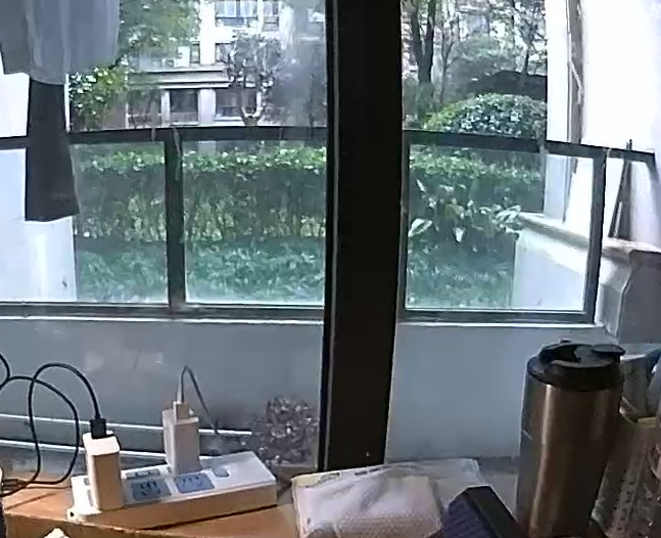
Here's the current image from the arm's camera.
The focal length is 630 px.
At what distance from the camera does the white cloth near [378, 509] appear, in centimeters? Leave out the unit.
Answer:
51.0
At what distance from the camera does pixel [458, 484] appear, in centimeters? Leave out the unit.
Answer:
54.2
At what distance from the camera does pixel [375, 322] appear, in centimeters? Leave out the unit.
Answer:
65.8
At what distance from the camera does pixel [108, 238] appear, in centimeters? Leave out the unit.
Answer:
70.3
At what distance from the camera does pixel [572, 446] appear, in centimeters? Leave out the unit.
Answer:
48.9
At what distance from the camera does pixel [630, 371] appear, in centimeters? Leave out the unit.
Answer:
51.5
